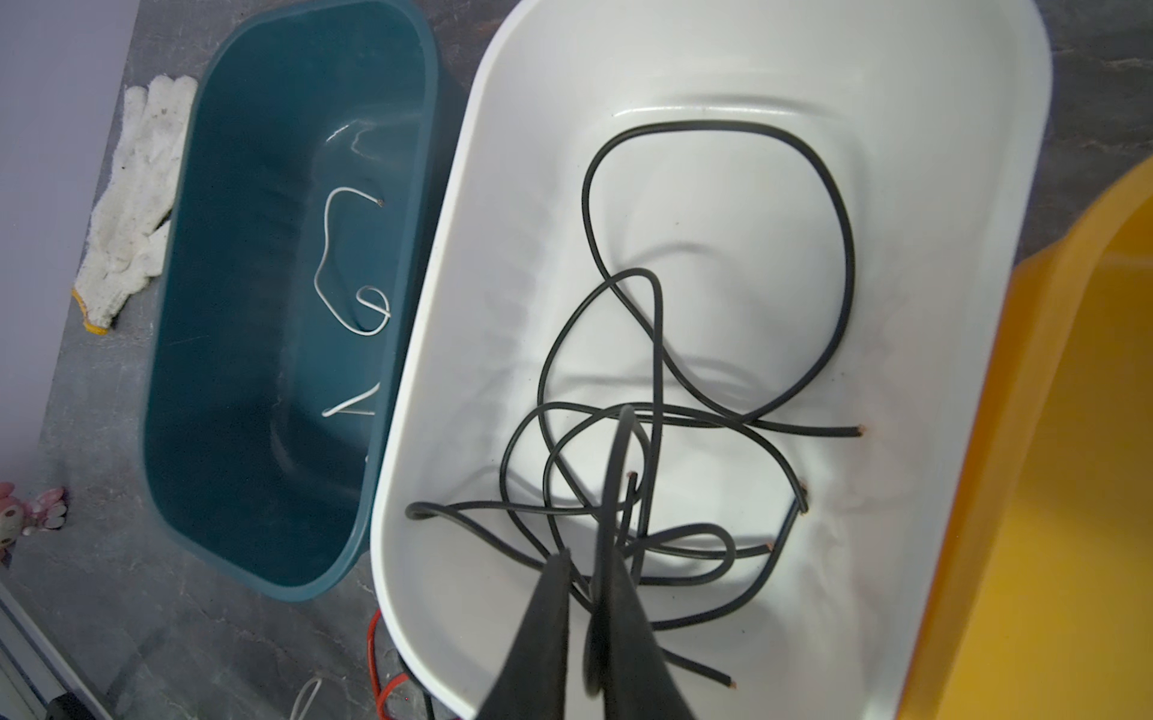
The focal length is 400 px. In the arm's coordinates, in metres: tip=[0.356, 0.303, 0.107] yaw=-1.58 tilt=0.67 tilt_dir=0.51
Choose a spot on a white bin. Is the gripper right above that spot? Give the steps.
White bin: pixel (811, 62)
Where the gripper would land: (649, 493)
Offset right in the image ≈ 0.065 m
Offset up in the image ≈ 0.146 m
Image right, in the arm's axes = (cos(yaw), sin(yaw)) = (cos(-1.58), sin(-1.58)) = (-0.009, -1.000)
Image up, in the arm's axes = (-sin(yaw), cos(yaw)) = (1.000, -0.009)
Move = offset right × image right + offset up × image up = 0.065 × (-0.009, -1.000) + 0.146 × (1.000, -0.009) = (0.145, -0.066) m
Goal = tip + move = (0.356, 0.303) + (0.145, -0.066) = (0.501, 0.237) m
Length of the move = √(0.145² + (-0.066)²) = 0.159 m
Lined up (within 0.02 m)? 0.159 ≥ 0.02, so no
